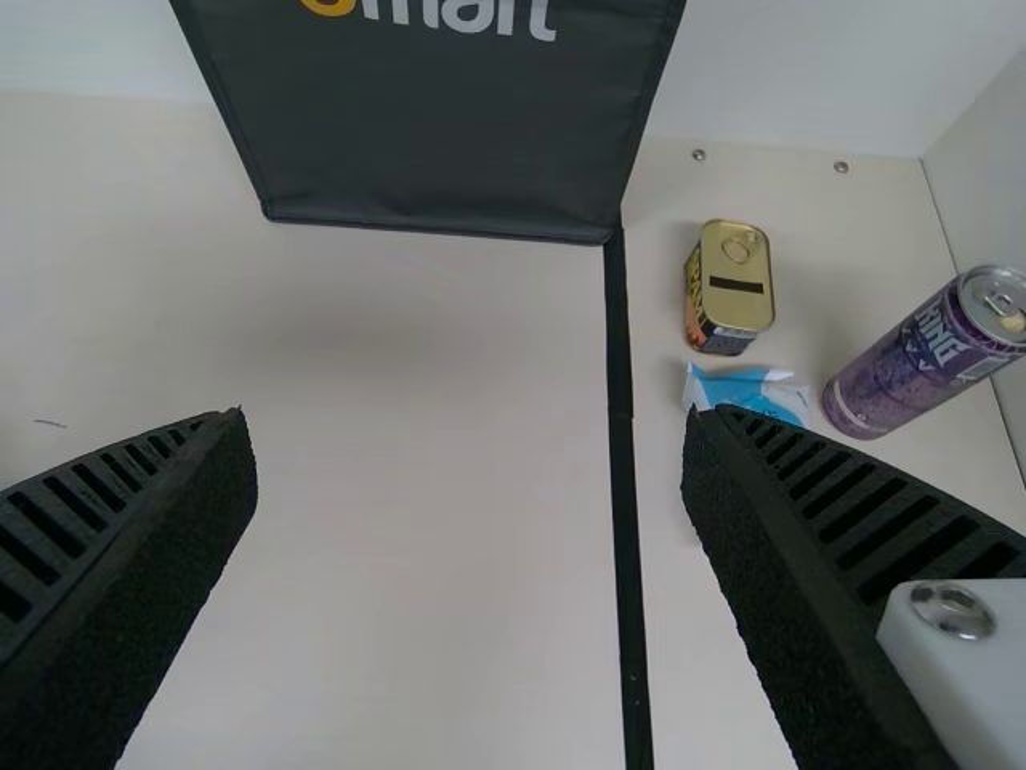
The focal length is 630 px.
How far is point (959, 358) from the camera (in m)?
0.363
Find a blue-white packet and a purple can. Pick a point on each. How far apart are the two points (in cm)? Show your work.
Blue-white packet: at (767, 392), depth ≈ 43.7 cm
Purple can: at (967, 332), depth ≈ 35.3 cm
Gap in the image plane ≈ 8.8 cm
Depth gap = 43.7 - 35.3 = 8.4 cm
Straight-line distance = √(gap in the image plane² + depth gap²) = √(8.8² + 8.4²) = 12.2 cm
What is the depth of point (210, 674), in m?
0.380
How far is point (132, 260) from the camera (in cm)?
50.0
